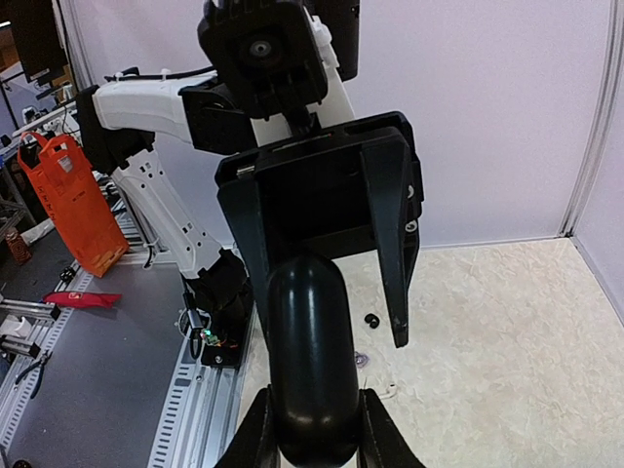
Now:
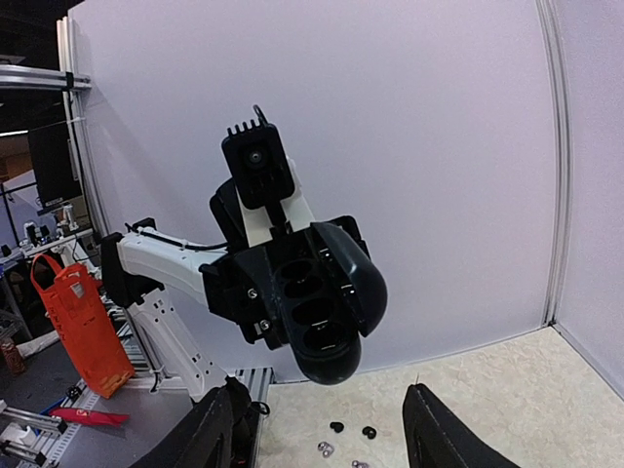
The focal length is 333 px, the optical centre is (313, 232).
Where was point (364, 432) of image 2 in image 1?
[366, 320]
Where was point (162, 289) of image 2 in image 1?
[150, 149]
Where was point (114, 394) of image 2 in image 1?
[107, 272]
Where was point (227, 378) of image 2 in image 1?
[221, 251]
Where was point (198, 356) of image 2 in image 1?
[189, 226]
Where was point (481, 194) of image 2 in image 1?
[519, 77]
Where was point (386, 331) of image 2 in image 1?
hidden
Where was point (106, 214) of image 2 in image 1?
[95, 78]
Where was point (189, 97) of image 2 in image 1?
out of view
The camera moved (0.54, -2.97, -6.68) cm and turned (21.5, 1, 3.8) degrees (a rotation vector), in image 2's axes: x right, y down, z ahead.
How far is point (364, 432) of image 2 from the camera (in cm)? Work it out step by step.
Match in image 1: (366, 320)
Lens distortion: too large to triangulate
Depth by eye ≈ 52.4 cm
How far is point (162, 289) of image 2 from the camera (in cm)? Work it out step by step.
Match in image 1: (150, 149)
Lens distortion: too large to triangulate
Depth by eye ≈ 49.0 cm
